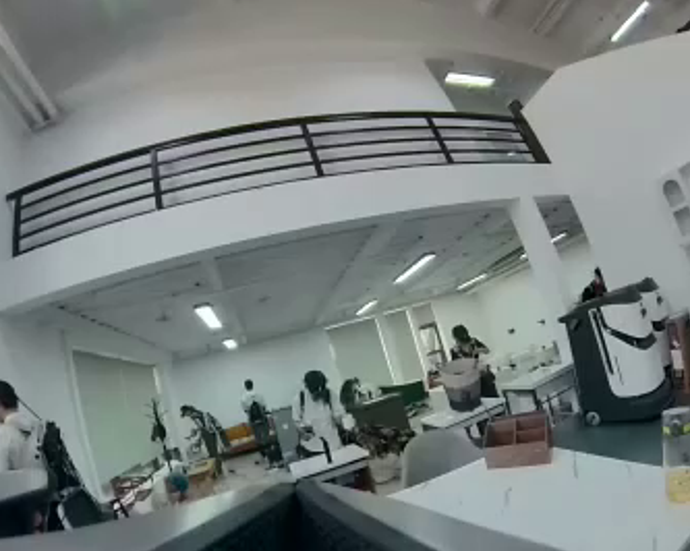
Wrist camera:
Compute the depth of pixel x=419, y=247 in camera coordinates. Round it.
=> Approx. 4.83 m
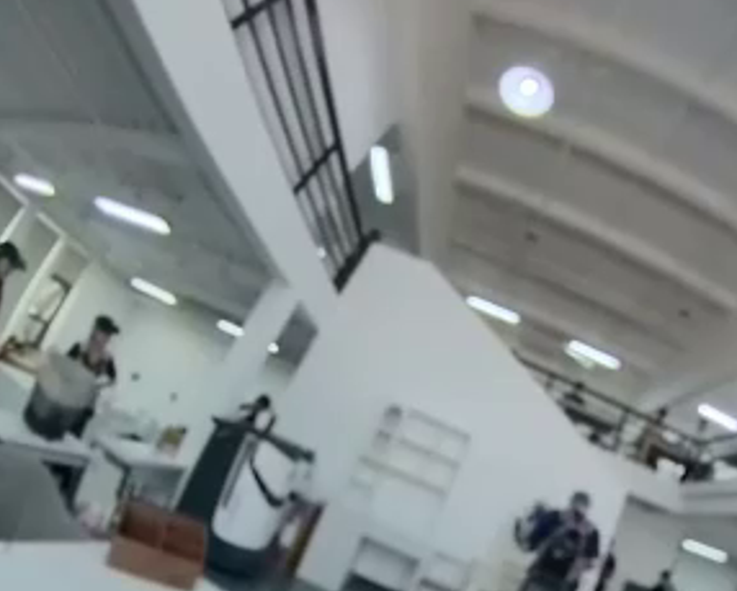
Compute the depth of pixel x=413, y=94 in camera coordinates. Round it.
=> Approx. 4.44 m
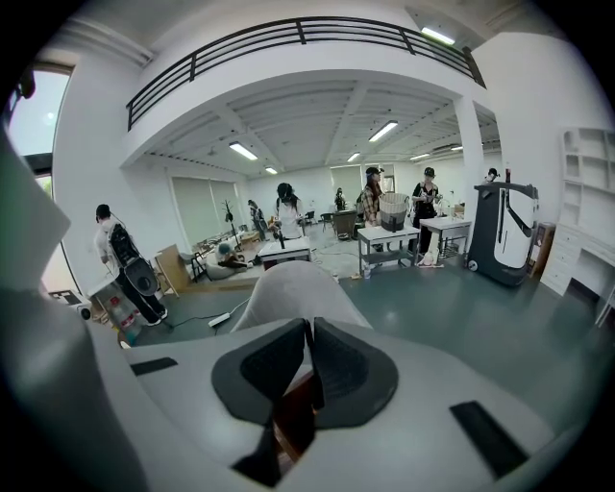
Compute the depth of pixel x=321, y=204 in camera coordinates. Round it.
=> Approx. 5.16 m
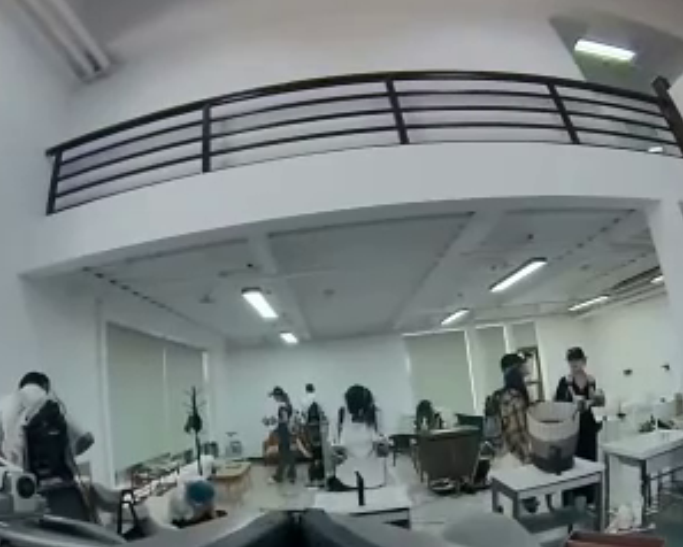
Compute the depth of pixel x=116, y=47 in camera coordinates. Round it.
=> Approx. 3.05 m
